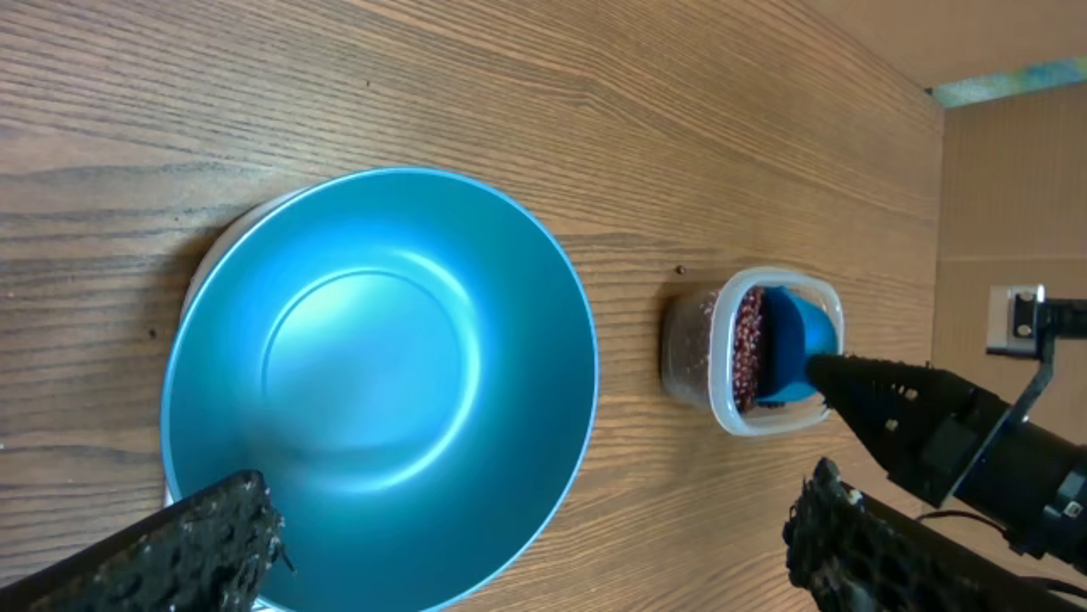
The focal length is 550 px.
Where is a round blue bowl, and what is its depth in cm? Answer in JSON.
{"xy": [382, 374], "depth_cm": 26.4}
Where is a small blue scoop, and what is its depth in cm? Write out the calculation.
Location: (802, 337)
Edge pixels: (796, 400), (803, 297)
Size in the image = √((803 − 796)² + (400 − 297)²) = 103 px
Actual size ≈ 7.5 cm
Depth = focal length × actual size / size in the image = 550 × 7.5 / 103 = 40.0 cm
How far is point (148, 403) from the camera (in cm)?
23.8
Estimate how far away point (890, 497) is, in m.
0.703
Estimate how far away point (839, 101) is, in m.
0.588
